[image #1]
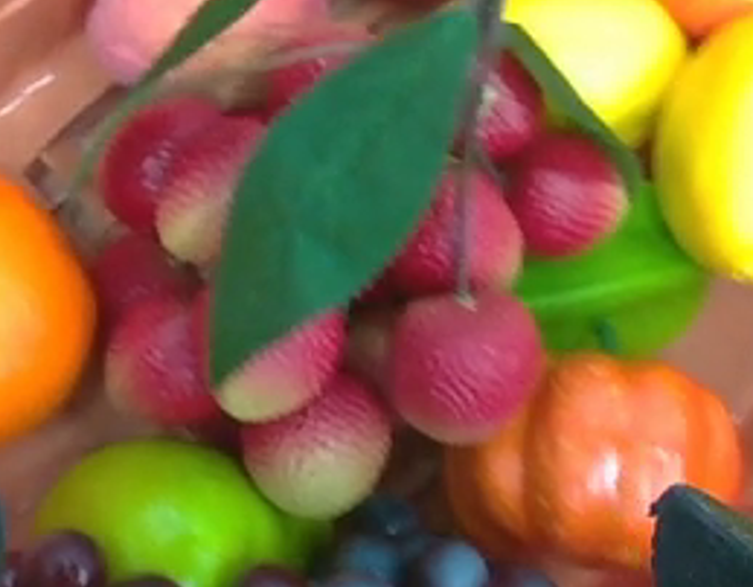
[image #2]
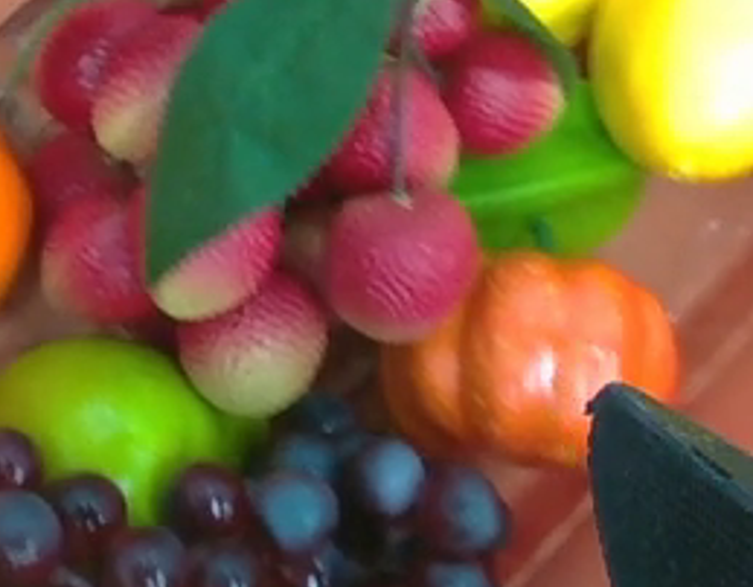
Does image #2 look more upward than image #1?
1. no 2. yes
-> 1. no
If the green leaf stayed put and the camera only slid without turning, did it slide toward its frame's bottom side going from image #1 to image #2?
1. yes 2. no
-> 1. yes
